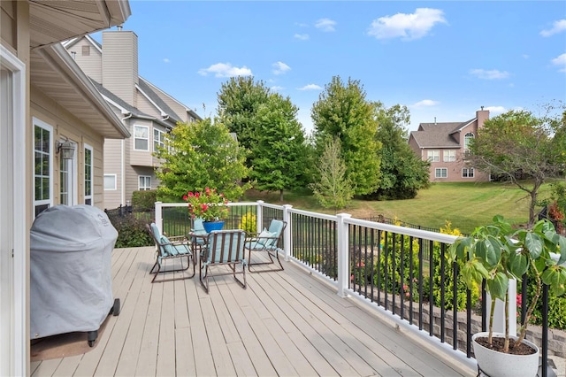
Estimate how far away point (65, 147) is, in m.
5.309
